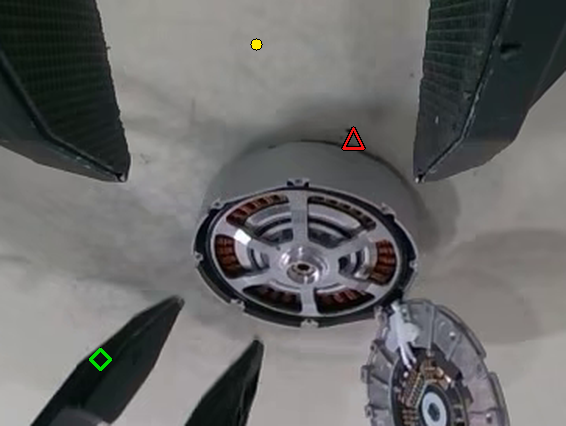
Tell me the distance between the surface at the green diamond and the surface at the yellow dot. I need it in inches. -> 4.8 inches
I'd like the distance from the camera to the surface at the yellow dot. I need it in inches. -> 8.2 inches
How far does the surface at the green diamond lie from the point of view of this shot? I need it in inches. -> 8.7 inches
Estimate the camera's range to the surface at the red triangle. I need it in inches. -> 9.1 inches
